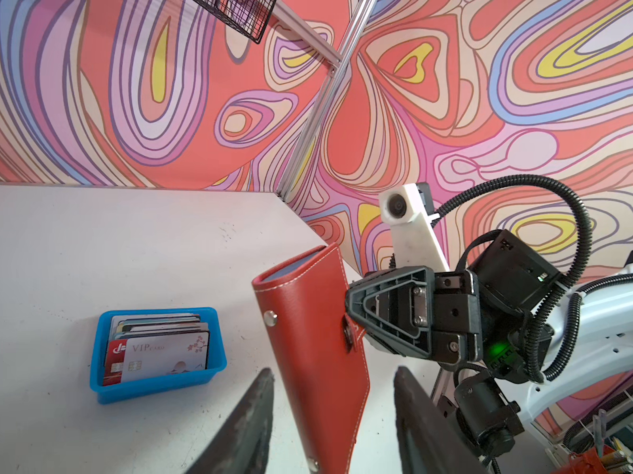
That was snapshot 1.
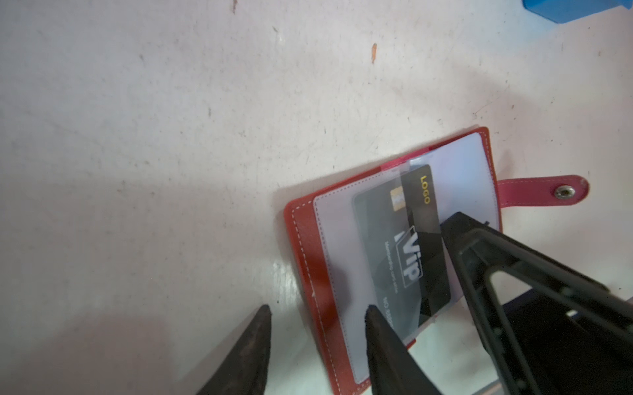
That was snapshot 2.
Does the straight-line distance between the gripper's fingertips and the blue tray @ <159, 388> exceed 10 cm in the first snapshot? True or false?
True
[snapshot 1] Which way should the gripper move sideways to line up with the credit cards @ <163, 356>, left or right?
Left
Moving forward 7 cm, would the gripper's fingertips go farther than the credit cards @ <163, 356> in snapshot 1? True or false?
False
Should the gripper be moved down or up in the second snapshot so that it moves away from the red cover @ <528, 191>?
Down
